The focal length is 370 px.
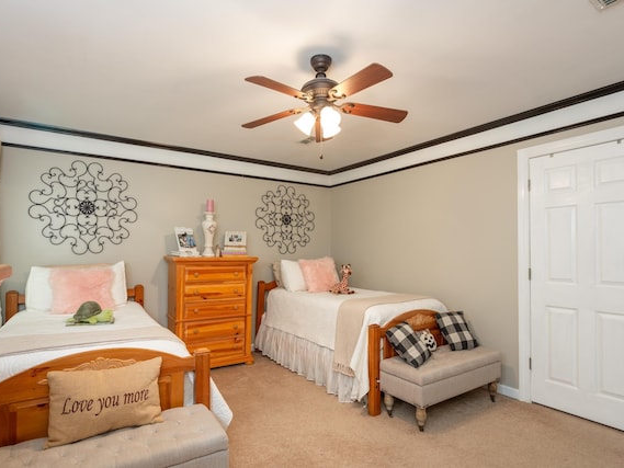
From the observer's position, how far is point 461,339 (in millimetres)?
3126

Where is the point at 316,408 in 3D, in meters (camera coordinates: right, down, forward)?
(0.03, 1.36, 2.93)

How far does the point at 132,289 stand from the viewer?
378cm

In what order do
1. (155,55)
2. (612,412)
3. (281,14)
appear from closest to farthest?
1. (281,14)
2. (155,55)
3. (612,412)

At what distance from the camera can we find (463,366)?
2.80 metres

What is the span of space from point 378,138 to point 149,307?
2946 millimetres

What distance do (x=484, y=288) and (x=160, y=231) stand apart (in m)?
3.29

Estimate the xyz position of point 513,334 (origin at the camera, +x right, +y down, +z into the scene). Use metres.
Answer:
(1.70, 0.85, 3.16)

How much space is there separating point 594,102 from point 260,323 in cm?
382

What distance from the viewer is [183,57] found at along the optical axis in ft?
7.20

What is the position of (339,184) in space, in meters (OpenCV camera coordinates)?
(0.38, -0.69, 5.21)

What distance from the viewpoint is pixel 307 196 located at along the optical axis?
518 centimetres

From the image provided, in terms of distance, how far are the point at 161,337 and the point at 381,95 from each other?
2171mm

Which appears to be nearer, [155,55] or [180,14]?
[180,14]

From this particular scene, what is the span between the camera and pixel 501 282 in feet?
10.7

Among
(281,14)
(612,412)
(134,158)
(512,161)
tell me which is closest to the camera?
(281,14)

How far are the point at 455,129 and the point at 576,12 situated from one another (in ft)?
5.46

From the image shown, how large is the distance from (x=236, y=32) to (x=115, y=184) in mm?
2493

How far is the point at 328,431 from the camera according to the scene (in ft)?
8.40

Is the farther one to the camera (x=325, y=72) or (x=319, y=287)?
(x=319, y=287)

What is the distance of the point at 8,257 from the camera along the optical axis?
3283mm

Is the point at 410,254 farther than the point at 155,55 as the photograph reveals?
Yes

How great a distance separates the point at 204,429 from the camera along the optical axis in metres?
1.78
